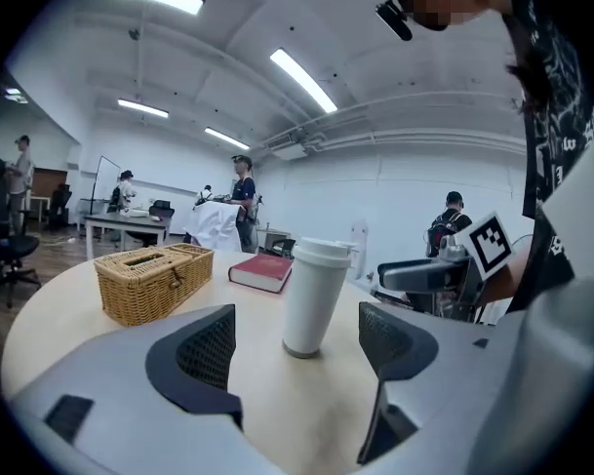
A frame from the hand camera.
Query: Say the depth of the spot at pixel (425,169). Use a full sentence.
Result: From the viewpoint of this photo, the spot at pixel (425,169) is 2.01m away.
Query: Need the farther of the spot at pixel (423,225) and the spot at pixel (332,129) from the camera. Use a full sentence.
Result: In this photo, of the spot at pixel (423,225) and the spot at pixel (332,129), the more distant one is the spot at pixel (332,129).
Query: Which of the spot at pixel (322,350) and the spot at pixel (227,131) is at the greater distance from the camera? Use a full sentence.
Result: From the camera's viewpoint, the farther of the spot at pixel (322,350) and the spot at pixel (227,131) is the spot at pixel (227,131).
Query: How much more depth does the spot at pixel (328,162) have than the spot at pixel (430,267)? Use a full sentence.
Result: Along the optical axis, the spot at pixel (328,162) is offset behind the spot at pixel (430,267) by 3.28m.
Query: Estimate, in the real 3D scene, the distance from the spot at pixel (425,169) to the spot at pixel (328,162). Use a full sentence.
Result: The direct distance between the spot at pixel (425,169) and the spot at pixel (328,162) works out to 2.21m.
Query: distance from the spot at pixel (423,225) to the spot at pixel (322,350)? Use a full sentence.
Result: Between the spot at pixel (423,225) and the spot at pixel (322,350), the distance is 2.81m.
